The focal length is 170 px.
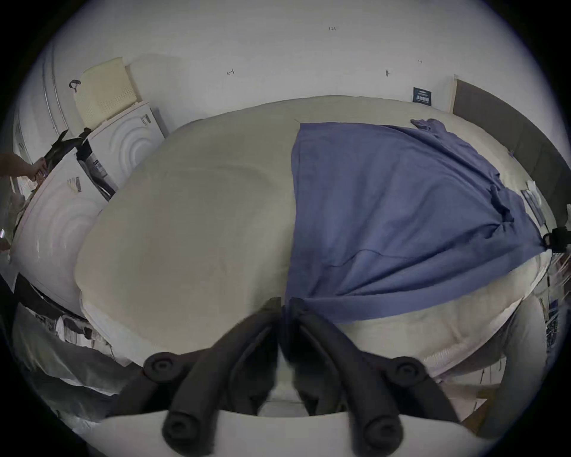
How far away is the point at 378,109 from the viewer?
1.729 ft

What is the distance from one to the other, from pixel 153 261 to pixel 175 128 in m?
1.270

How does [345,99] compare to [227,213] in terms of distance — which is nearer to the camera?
[227,213]

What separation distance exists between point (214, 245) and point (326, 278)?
0.498 feet

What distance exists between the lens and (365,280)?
16.5 cm

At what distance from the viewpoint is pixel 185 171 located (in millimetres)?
378

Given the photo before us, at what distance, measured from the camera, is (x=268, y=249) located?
8.04 inches

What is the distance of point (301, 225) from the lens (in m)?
0.218

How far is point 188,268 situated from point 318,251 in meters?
0.178

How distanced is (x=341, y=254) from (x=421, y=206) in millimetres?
151

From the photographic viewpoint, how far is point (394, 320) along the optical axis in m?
0.139

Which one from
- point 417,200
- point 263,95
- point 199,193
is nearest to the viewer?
point 417,200

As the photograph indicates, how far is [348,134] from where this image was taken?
1.088 feet

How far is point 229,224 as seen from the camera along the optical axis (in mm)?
236

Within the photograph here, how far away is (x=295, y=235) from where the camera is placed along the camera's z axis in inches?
8.29

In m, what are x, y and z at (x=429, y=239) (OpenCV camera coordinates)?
(0.192, 0.014, 0.172)

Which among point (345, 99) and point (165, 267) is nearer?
point (165, 267)

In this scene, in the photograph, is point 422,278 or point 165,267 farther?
point 165,267

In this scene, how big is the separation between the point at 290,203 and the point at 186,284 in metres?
0.184

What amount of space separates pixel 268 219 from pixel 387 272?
165 mm

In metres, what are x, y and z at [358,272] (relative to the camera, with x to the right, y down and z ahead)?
(0.080, 0.048, 0.170)

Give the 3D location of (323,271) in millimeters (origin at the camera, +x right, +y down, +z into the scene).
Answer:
(42, 47, 181)

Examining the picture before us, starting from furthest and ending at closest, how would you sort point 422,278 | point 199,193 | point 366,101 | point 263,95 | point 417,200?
1. point 263,95
2. point 366,101
3. point 199,193
4. point 417,200
5. point 422,278
